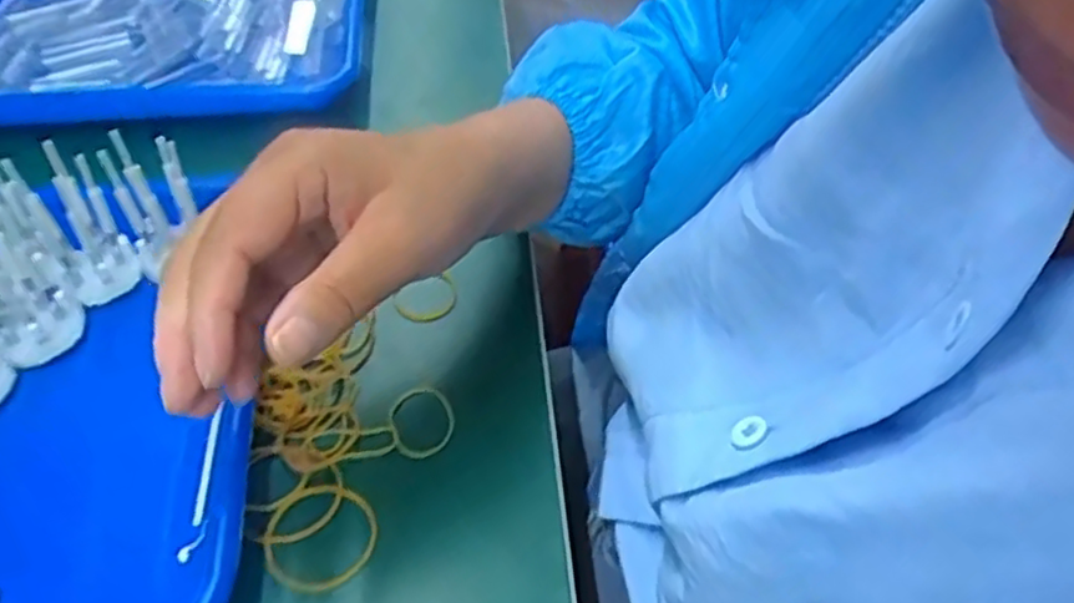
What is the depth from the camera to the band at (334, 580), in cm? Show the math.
Edge pixels: (263, 544), (376, 544)
True size parallel to the image plane ~ 4.5 cm
Size in the image = 376 - 263 = 113 px
Focal length ~ 810 px
Depth = focal length * true size / size in the image = 810 * 4.5 / 113 = 32.3 cm
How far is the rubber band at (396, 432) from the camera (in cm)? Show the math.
Edge pixels: (421, 387), (421, 459)
True size parallel to the image plane ~ 3.2 cm
Size in the image = 459 - 387 = 72 px
Depth = focal length * true size / size in the image = 810 * 3.2 / 72 = 36.0 cm
